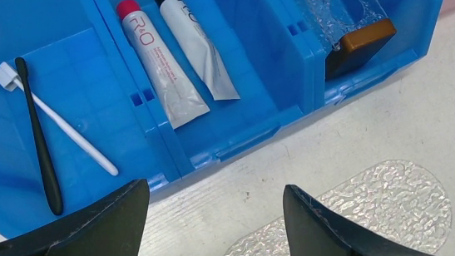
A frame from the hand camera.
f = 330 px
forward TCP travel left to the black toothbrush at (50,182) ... 4 inches
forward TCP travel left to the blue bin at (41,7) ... 9 inches
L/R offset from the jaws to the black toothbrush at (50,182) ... Left 7 inches
